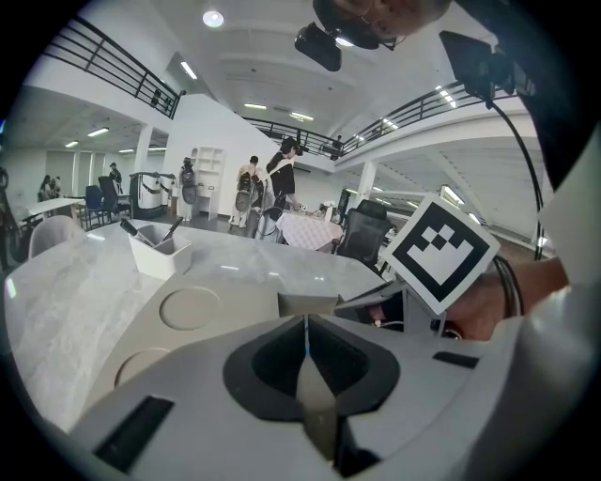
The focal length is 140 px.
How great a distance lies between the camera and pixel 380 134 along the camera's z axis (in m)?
2.87

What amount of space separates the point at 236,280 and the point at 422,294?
13.15 inches

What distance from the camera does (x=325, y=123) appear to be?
592.5cm

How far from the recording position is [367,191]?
3086mm

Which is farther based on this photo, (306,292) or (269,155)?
(269,155)

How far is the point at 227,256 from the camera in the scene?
15.35 inches

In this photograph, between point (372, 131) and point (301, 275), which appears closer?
point (301, 275)

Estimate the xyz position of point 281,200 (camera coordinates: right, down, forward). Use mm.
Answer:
(-250, -461, 1514)

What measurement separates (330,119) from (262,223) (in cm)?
698.4

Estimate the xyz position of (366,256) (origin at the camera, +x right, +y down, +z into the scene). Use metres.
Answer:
(0.710, 0.156, 1.520)

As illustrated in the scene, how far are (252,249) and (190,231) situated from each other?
0.949 feet

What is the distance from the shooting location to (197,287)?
183 mm

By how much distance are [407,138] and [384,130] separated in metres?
1.40

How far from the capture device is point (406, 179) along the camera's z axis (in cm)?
355.3

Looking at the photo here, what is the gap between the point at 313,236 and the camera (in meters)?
1.62

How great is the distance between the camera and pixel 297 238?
1.59m

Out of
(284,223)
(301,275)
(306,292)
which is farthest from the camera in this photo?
(284,223)
